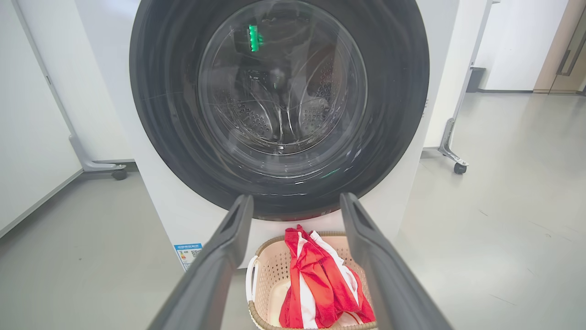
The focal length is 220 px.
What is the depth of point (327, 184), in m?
0.449
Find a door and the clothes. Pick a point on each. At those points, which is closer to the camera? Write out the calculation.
Door: pixel (155, 114), depth ≈ 35.7 cm
Clothes: pixel (316, 284), depth ≈ 40.4 cm
Depths: 35.7 < 40.4
Closer: door
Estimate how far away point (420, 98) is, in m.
0.374
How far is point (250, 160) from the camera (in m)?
0.447
